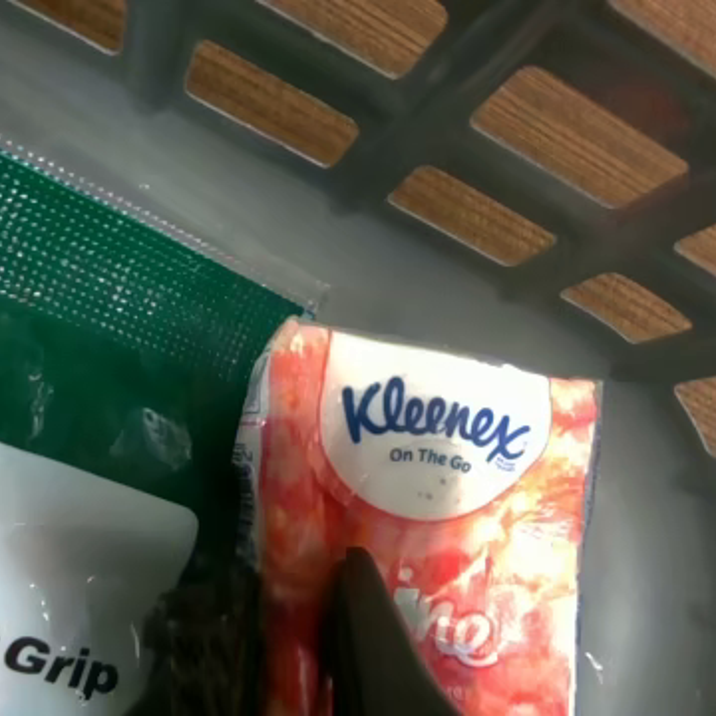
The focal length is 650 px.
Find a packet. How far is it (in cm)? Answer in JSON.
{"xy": [414, 448], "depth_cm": 8.6}
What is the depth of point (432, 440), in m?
0.09
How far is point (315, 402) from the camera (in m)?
0.09
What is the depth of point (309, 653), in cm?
8.1
